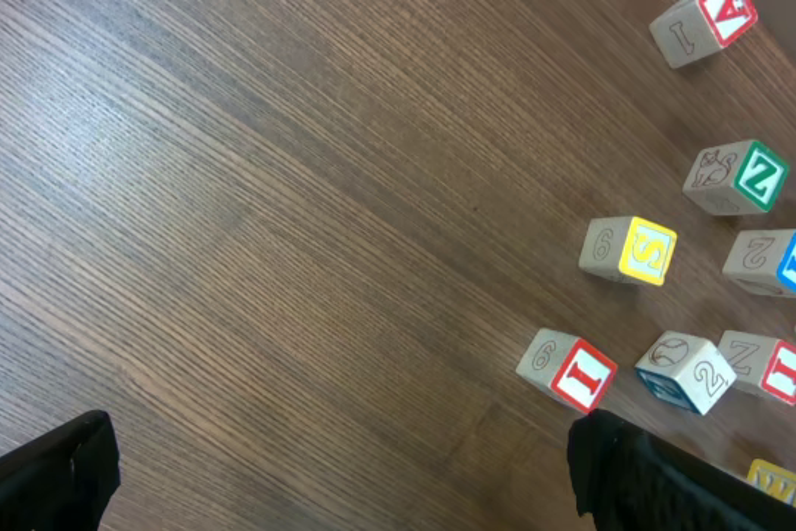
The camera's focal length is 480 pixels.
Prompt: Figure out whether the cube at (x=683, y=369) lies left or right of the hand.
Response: Right.

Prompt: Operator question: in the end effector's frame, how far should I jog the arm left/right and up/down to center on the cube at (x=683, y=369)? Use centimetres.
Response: Right: 17.7 cm, down: 8.8 cm.

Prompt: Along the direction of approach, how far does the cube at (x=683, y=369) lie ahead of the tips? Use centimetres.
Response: 13.3 cm.

